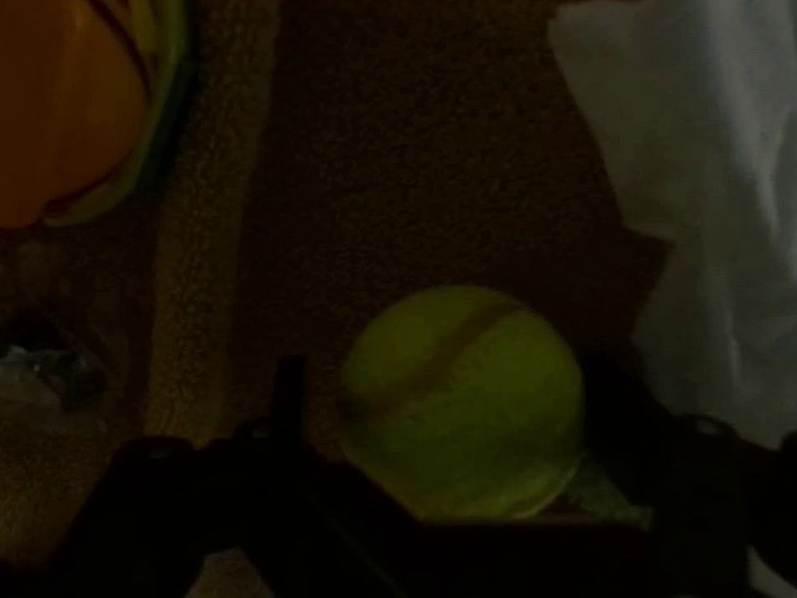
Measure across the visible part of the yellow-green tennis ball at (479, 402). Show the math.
Physical span: about 5.6 cm
Opposite edges: (339, 402), (583, 402)
Span in the image = 583 - 339 = 244 px
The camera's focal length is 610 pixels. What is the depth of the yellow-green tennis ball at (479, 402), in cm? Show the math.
Depth = focal length * physical span / span in the image = 610 * 5.6 / 244 = 14.0 cm
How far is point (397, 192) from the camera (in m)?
0.16
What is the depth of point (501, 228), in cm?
16.4
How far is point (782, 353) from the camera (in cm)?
12.8
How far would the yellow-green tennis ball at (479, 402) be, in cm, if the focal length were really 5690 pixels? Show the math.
Depth = focal length * physical span / span in the image = 5690 * 5.6 / 244 = 130.6 cm
